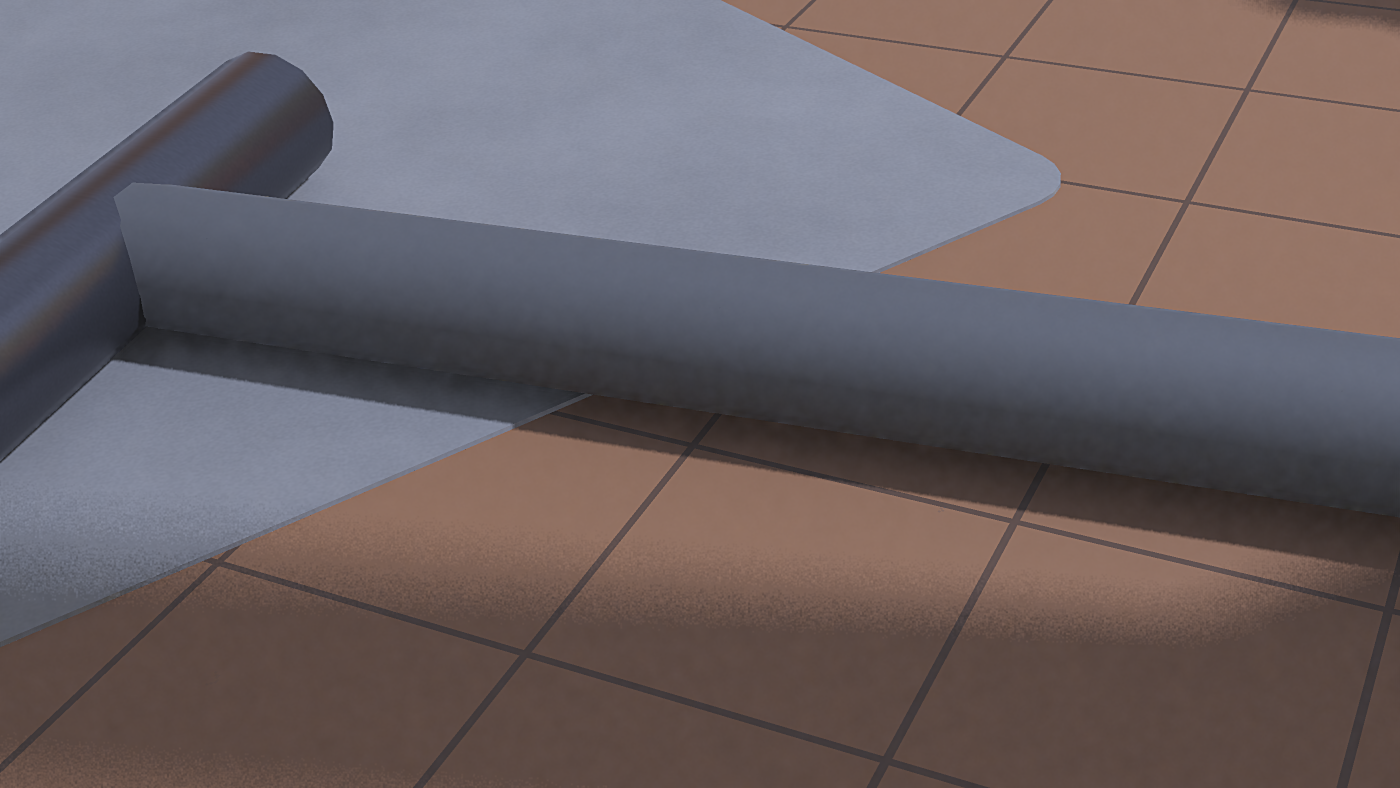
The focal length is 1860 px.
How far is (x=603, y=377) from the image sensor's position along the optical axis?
0.288 meters

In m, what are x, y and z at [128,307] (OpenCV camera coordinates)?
(-0.095, -0.014, 0.308)

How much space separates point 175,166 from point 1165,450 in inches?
6.94

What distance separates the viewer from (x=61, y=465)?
0.963 feet

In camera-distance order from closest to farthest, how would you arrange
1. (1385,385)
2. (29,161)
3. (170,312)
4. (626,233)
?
1. (1385,385)
2. (170,312)
3. (626,233)
4. (29,161)

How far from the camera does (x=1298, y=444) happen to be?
25.4 cm

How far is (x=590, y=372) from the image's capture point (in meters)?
0.288

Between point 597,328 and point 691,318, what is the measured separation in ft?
0.049

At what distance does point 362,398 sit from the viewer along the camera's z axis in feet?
1.000

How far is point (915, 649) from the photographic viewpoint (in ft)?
0.816

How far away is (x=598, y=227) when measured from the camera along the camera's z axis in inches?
13.74

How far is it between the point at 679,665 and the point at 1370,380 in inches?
3.98

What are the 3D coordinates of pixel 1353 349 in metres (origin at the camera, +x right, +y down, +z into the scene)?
(0.090, -0.006, 0.256)

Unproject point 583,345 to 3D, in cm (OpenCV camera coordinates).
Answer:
(-1.8, -0.7, 28.6)

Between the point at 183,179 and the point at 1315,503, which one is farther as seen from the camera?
the point at 183,179

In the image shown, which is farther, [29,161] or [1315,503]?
[29,161]

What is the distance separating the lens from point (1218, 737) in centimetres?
23.2

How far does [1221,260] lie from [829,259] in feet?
0.227

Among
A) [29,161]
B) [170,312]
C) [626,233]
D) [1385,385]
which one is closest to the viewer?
[1385,385]

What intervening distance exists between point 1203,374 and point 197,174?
177mm

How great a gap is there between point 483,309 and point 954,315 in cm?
7.3

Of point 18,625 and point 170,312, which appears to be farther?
point 170,312

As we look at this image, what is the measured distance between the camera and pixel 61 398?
298mm
